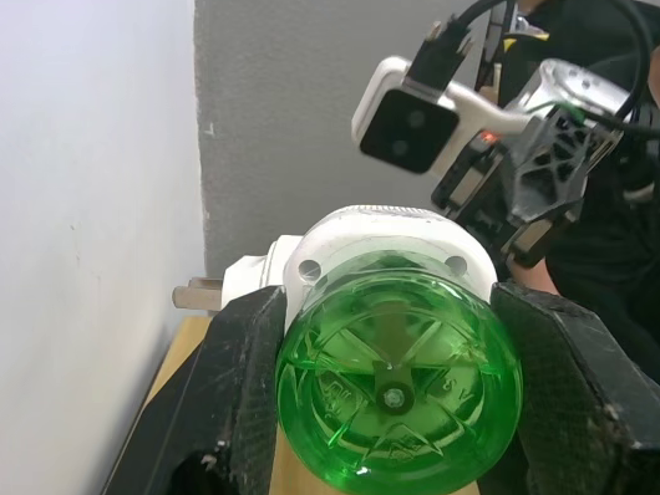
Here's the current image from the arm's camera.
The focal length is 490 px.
Of pixel [380, 480] and pixel [106, 19], the more remote from the camera is pixel [106, 19].
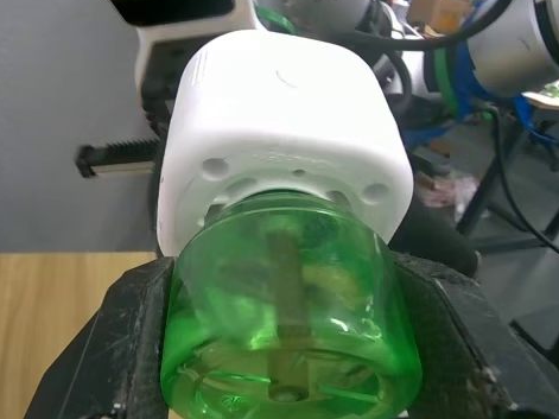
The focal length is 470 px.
Of pixel [458, 318] and pixel [156, 27], the more remote from the camera is pixel [156, 27].
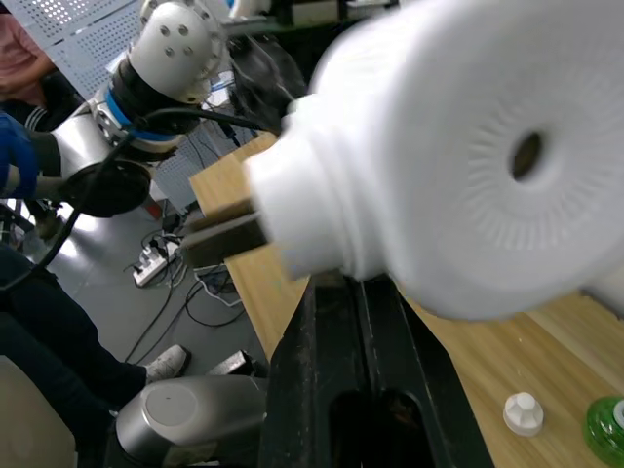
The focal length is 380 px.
Of pixel [354, 249] and pixel [171, 138], the more remote from the camera is pixel [171, 138].
